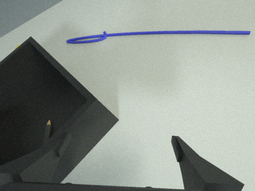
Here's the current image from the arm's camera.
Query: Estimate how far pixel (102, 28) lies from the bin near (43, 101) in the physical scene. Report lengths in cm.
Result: Around 17.5 centimeters, point to point.
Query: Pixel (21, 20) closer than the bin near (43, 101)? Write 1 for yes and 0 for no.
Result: 0
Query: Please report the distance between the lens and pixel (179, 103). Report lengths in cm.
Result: Looks like 19.4 centimeters.
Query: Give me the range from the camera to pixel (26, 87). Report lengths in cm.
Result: 24.8 centimeters, roughly.
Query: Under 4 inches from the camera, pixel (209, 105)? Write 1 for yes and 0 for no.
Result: 0
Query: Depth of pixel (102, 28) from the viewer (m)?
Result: It's roughly 0.295 meters from the lens.
